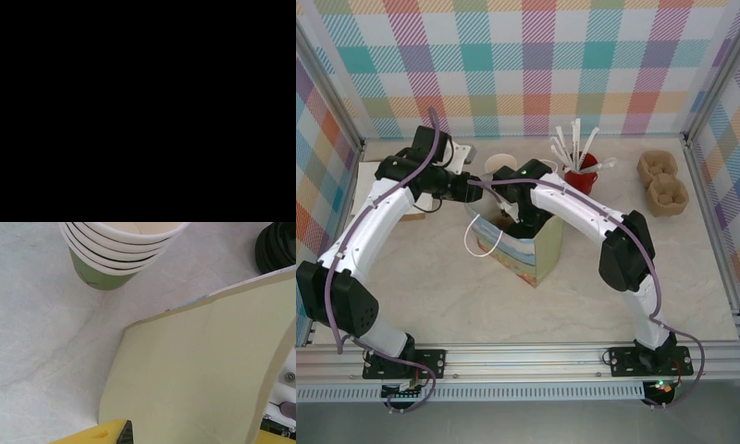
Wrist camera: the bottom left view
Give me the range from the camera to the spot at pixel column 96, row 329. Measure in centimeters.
about 31.7 cm
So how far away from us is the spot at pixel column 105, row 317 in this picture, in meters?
about 0.321 m
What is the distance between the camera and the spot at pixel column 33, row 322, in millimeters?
about 301 mm
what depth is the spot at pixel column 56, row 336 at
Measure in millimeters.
about 305 mm
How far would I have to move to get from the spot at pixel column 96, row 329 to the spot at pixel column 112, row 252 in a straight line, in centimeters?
about 14.4 cm
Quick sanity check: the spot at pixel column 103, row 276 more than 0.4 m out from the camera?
no
